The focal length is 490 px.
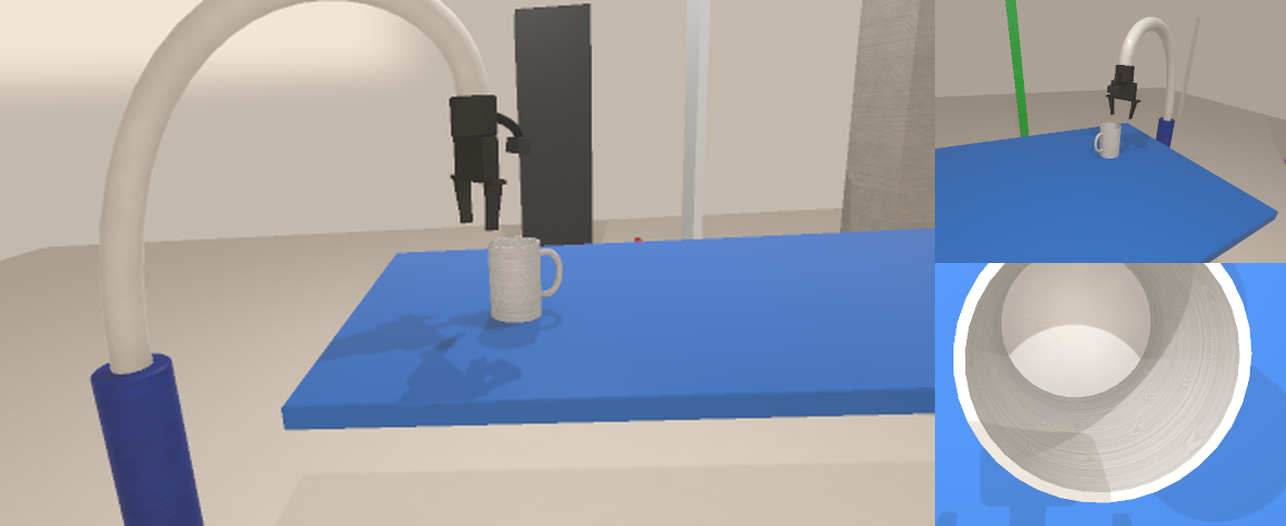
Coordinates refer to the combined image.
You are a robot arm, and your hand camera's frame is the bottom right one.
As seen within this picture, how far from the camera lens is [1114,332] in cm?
23.4

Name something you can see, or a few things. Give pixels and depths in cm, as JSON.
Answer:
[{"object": "mug", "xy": [1105, 344], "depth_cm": 23.5}]

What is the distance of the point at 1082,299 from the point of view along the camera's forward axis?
22.9cm

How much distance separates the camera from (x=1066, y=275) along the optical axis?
22.5cm

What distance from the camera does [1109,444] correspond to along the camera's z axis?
171 mm

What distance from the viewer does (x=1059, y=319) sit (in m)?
0.230

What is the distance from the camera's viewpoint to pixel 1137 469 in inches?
5.79
